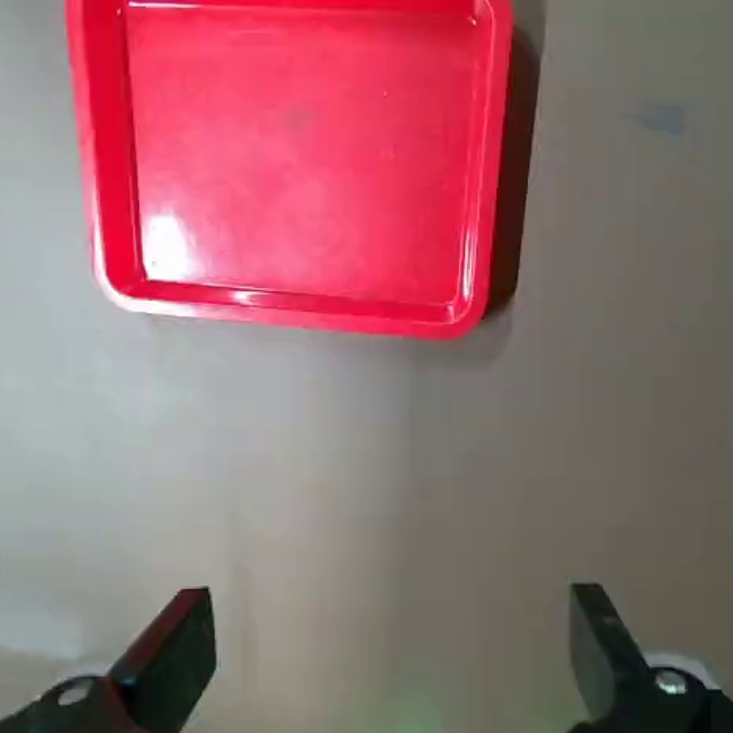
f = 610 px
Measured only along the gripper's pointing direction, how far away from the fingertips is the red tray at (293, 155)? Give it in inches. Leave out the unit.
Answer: 14.0
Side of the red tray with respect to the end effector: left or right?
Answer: left
